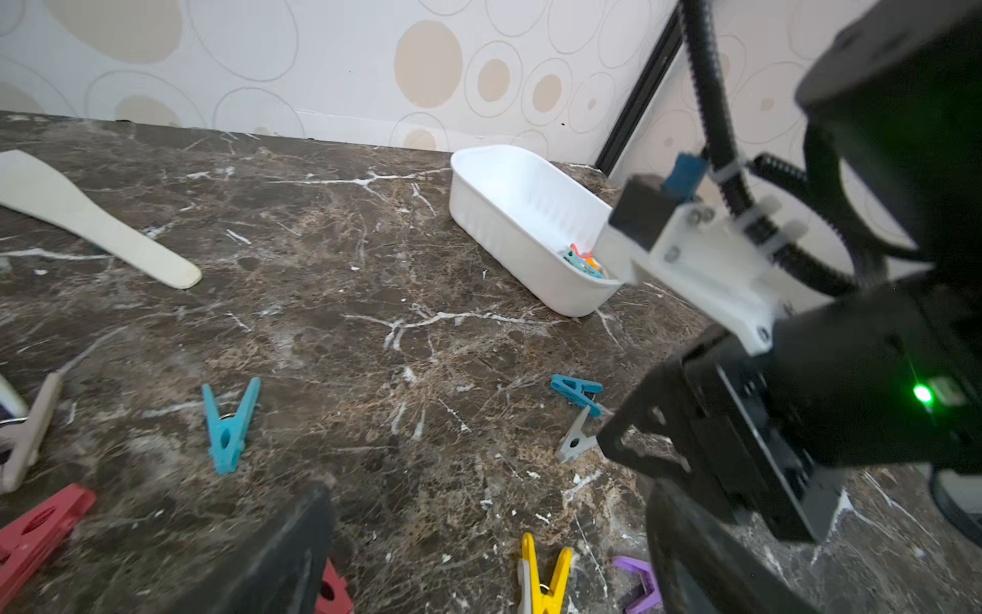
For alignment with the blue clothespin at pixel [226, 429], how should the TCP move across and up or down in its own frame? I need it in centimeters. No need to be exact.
Left 15 cm, down 7 cm
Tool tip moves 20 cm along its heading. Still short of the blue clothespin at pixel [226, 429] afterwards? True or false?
False
